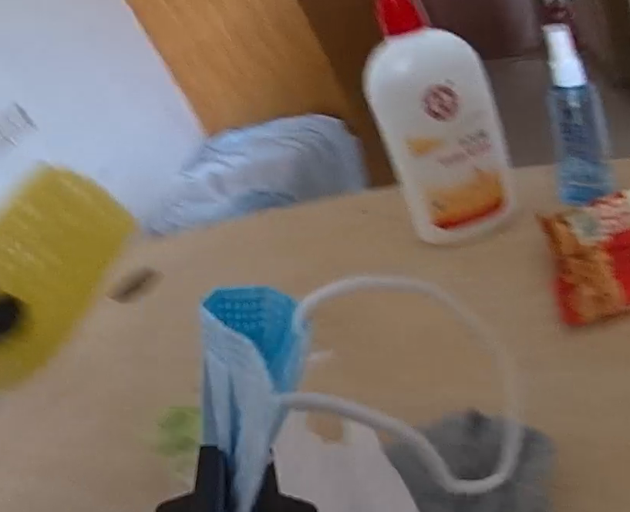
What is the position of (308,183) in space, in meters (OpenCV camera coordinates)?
(-0.014, -0.208, 1.359)

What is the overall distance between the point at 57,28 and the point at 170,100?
0.522 metres

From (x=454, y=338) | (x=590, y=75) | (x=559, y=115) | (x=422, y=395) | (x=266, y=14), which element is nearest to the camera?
(x=422, y=395)

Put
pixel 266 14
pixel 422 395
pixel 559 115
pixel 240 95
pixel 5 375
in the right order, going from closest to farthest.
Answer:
1. pixel 5 375
2. pixel 422 395
3. pixel 559 115
4. pixel 266 14
5. pixel 240 95

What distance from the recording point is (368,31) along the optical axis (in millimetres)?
1935

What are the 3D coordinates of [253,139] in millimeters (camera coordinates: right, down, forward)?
(-200, -404, 1585)

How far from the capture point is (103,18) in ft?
4.536

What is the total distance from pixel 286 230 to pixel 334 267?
0.323 feet

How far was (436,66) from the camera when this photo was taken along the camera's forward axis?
0.803 feet

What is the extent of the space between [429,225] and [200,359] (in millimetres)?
184

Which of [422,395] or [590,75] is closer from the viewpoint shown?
[422,395]

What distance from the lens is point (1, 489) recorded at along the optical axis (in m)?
0.275

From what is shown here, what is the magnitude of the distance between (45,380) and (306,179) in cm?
105.1

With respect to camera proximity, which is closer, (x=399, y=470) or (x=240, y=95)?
(x=399, y=470)

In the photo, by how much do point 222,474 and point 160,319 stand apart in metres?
0.322

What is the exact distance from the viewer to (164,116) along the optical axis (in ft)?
5.246

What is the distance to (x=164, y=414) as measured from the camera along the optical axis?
11.26 inches

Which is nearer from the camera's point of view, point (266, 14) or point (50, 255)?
point (50, 255)

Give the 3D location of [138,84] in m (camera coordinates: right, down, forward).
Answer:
(-0.585, -0.623, 1.502)

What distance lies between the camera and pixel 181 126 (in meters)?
1.677

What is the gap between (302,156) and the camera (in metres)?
1.376

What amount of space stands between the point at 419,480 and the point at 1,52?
143.2 centimetres

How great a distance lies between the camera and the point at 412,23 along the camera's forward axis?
242 mm
